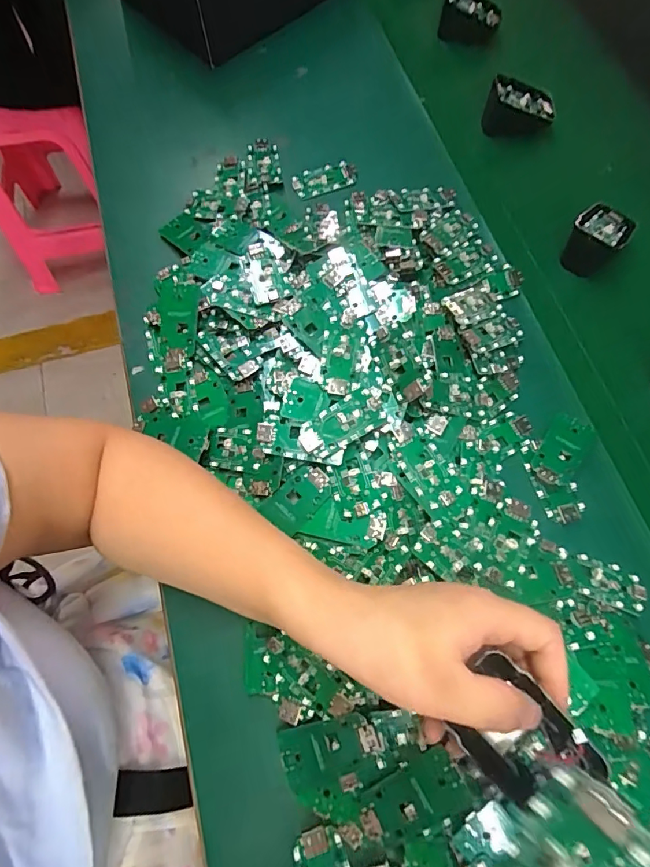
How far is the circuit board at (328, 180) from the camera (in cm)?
45.1
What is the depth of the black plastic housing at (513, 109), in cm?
47.6
